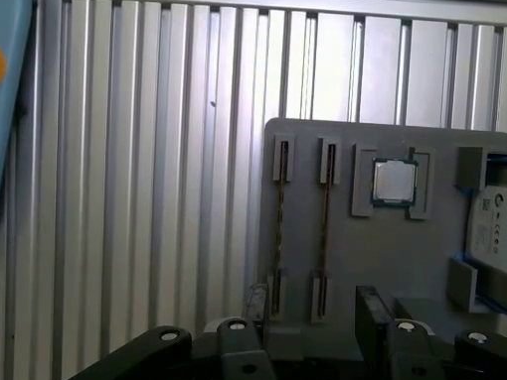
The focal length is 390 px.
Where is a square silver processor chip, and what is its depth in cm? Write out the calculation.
Pixel: (396, 175)
Edge pixels: (395, 160), (395, 204)
Apparent size = 204 - 160 = 44 px
Physical size ≈ 3.6 cm
Depth = focal length * physical size / apparent size = 390 * 3.6 / 44 = 31.9 cm
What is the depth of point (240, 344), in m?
0.098
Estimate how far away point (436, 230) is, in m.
0.324
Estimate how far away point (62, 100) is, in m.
0.318
